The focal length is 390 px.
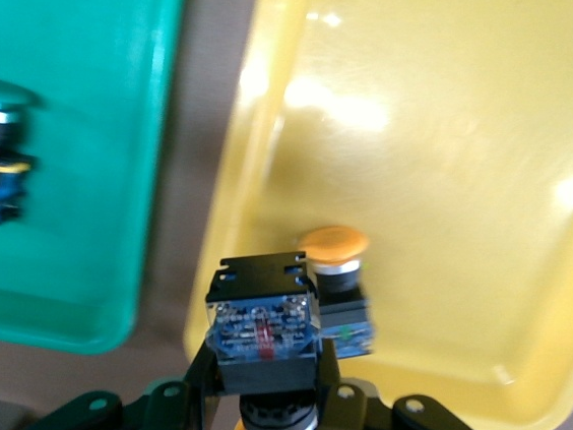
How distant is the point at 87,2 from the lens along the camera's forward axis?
0.216 m

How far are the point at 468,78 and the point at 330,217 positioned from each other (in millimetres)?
117

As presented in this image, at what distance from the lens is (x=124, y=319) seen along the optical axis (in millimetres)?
242

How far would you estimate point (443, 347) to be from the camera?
0.910ft

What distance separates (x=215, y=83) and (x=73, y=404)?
176 mm

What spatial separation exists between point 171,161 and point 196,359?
0.136 m

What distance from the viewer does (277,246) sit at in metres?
0.256

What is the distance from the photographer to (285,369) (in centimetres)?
13.5

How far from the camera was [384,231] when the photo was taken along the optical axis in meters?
0.254

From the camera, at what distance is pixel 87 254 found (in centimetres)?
25.3

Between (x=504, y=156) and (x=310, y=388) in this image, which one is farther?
(x=504, y=156)

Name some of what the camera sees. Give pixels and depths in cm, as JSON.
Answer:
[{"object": "yellow-orange button", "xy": [262, 324], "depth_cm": 13.3}, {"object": "green tray", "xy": [82, 177], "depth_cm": 24.0}, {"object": "yellow tray", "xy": [448, 309], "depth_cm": 26.9}]

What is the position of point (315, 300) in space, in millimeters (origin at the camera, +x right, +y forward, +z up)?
(11, 142, -31)

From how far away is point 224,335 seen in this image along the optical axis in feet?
0.438

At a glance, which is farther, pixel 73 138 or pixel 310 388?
pixel 73 138

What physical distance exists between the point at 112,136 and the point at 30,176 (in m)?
0.056

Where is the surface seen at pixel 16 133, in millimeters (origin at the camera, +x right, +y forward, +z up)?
(-155, 229, 47)
